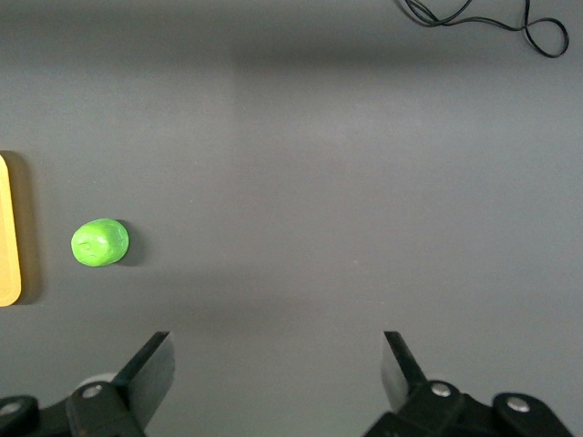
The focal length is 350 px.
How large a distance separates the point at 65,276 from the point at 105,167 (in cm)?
20.6

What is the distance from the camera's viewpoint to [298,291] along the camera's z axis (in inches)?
23.83

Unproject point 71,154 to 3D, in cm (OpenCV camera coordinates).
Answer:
(-36.8, -10.9, 57.9)

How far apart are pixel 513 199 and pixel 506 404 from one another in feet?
1.895

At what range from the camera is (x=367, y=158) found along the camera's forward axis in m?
0.573

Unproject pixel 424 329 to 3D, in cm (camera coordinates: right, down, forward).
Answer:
(22.7, 19.0, 61.1)

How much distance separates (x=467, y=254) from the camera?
23.32 inches

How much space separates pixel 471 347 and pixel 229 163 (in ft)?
1.725

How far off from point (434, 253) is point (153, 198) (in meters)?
0.481

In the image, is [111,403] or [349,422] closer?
[111,403]

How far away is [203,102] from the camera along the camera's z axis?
1.853 feet

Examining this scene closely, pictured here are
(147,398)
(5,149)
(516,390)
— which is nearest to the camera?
(147,398)

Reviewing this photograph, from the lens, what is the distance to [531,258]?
592 millimetres

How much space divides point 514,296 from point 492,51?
1.331ft

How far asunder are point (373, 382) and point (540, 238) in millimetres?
379

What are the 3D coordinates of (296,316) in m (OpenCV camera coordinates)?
(0.005, 0.167, 0.612)

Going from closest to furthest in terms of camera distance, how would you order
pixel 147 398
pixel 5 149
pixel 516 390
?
pixel 147 398 → pixel 5 149 → pixel 516 390

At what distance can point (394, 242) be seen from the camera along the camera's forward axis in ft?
1.940

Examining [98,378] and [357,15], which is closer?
[357,15]

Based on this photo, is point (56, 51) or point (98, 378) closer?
point (56, 51)

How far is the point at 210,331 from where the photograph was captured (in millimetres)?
618

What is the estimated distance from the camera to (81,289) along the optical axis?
2.004 feet

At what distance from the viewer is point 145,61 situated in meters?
0.557
